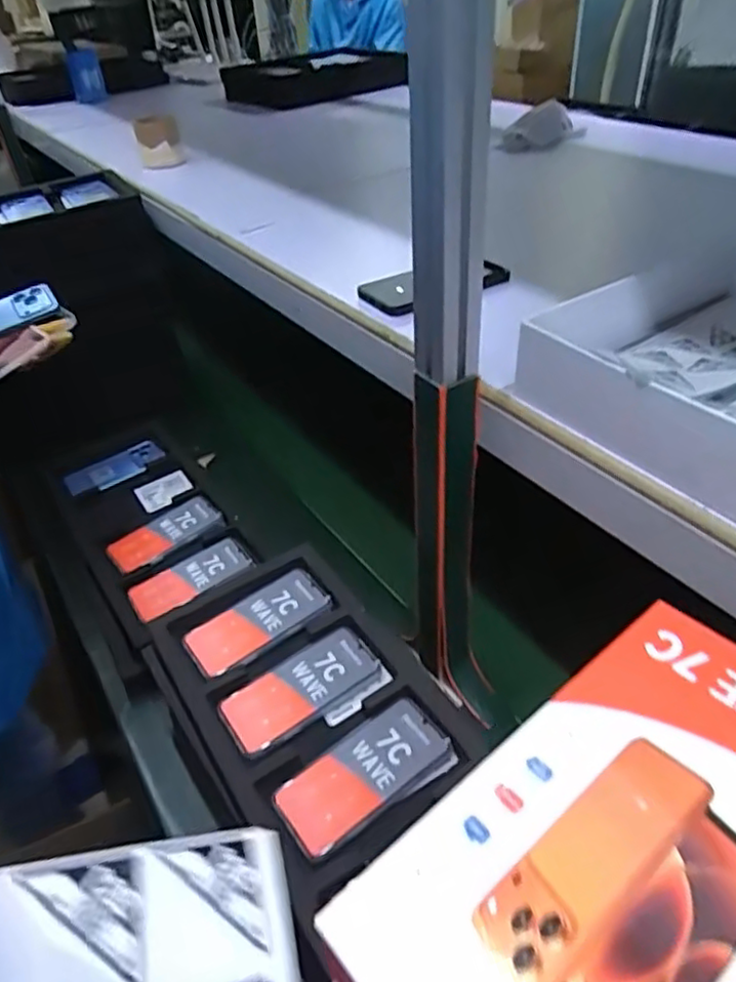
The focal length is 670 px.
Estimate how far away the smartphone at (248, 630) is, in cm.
78.2
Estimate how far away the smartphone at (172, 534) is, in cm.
101.4
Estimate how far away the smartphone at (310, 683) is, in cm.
71.1
